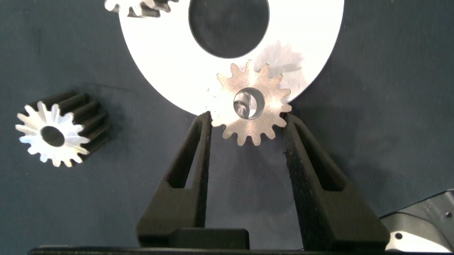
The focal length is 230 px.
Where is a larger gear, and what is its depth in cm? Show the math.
Location: (248, 119)
Opposite edges: (215, 99), (291, 109)
Apparent size = sqrt((291 - 215)^2 + (109 - 99)^2) = 77 px
True size: about 3.7 cm
Depth = focal length * true size / apparent size = 230 * 3.7 / 77 = 11.1 cm
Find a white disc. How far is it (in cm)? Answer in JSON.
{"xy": [179, 67], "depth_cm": 15.5}
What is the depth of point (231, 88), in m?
0.11
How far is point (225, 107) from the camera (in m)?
0.11
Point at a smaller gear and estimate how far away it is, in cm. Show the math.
Location: (64, 128)
Opposite edges: (52, 96), (75, 161)
Apparent size = sqrt((75 - 52)^2 + (161 - 96)^2) = 69 px
True size: about 4.7 cm
Depth = focal length * true size / apparent size = 230 * 4.7 / 69 = 15.7 cm
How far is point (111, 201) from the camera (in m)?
0.21
